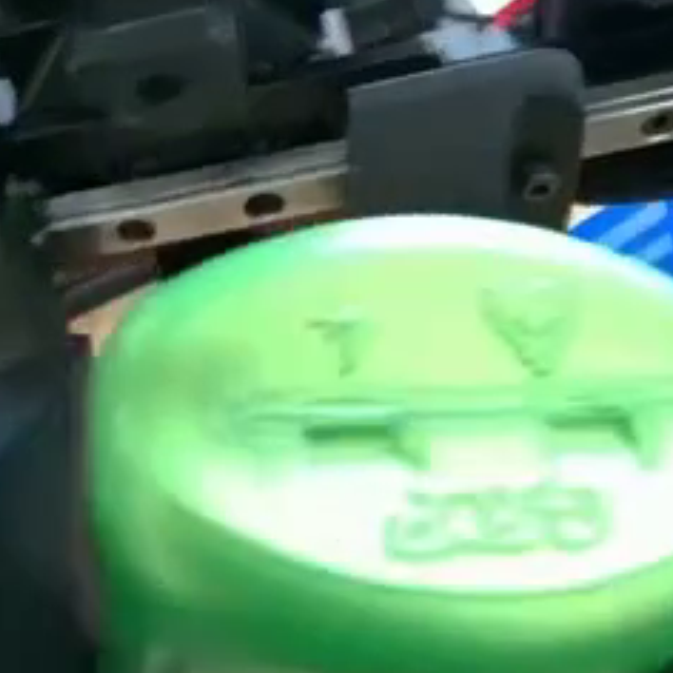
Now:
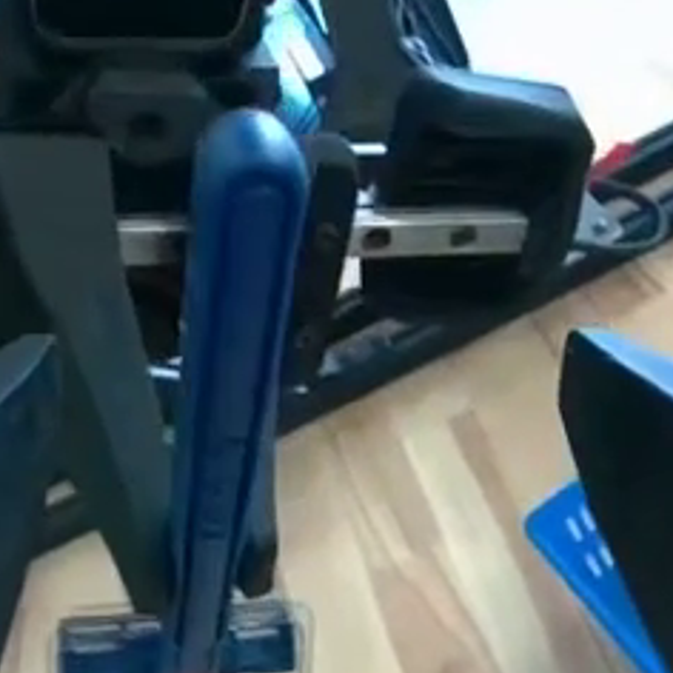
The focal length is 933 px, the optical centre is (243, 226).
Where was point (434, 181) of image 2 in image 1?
moved
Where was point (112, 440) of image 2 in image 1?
moved
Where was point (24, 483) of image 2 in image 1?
on the gripper
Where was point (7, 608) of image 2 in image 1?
on the gripper
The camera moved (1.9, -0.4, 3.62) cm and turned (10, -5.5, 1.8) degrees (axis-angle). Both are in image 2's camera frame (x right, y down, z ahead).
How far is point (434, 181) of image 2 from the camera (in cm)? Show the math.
In image 1: it moved, so can't triangulate
Depth by eye ≈ 19.9 cm
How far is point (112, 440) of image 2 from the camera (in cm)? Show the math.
In image 1: it moved, so can't triangulate
Depth by eye ≈ 14.3 cm
